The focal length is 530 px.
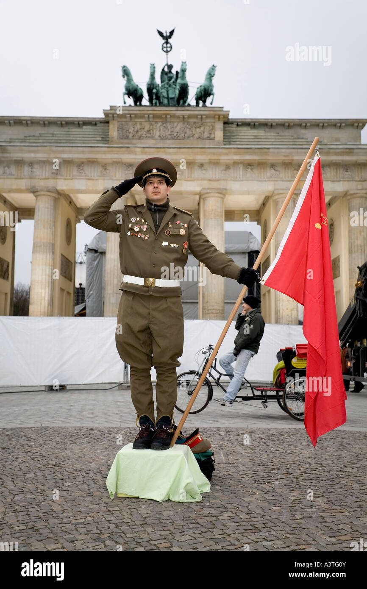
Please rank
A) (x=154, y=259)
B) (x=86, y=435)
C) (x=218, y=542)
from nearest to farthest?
(x=218, y=542)
(x=154, y=259)
(x=86, y=435)

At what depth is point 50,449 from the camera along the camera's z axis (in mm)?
4766

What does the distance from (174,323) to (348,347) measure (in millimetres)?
9799

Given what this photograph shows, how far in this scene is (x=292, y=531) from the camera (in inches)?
104

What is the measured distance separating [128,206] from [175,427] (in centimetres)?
157

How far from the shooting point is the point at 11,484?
350cm

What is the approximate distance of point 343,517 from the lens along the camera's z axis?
2.88 meters

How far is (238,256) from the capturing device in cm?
3459

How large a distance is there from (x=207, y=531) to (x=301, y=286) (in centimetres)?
200

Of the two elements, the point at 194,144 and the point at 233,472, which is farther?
the point at 194,144

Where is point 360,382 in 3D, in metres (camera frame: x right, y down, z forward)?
(4.40, 2.19, 13.28)

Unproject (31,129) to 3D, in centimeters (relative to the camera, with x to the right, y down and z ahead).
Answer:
(-834, -911, 2931)

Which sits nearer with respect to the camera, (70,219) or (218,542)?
(218,542)

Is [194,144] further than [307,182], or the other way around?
[194,144]

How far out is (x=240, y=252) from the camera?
3450cm

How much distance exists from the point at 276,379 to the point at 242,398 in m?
0.62

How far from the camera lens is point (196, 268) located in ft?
45.8

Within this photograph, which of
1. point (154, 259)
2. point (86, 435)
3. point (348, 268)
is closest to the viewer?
point (154, 259)

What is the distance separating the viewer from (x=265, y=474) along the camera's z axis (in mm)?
3883

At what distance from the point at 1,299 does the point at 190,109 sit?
15.1 metres

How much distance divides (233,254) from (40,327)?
911 inches

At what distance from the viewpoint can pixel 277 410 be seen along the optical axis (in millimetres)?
8953

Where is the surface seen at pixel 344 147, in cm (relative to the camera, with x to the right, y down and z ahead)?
(826, -754, 2725)
